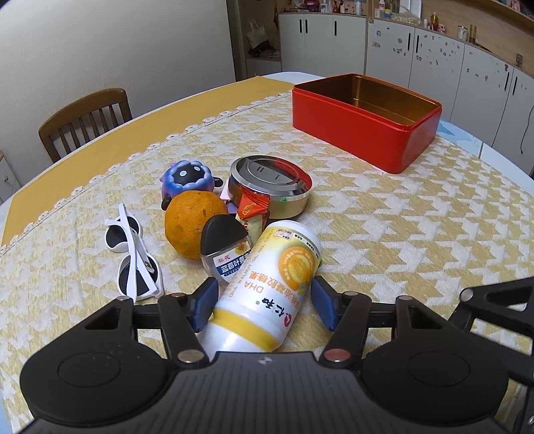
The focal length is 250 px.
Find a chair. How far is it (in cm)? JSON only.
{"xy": [79, 122], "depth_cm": 77.9}
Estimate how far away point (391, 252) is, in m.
0.190
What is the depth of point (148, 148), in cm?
34.4
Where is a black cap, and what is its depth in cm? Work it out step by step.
Location: (220, 233)
Edge pixels: (200, 242), (238, 221)
Apparent size = sqrt((238 - 200)**2 + (242 - 221)**2) = 43 px
Actual size ~ 2.9 cm
Distance from the camera = focal length * actual size / apparent size = 250 * 2.9 / 43 = 16.9 cm
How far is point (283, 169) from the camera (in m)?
0.226
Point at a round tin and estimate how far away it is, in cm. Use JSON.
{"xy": [272, 185], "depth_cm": 20.0}
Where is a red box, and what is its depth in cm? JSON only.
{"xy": [364, 124], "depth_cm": 25.3}
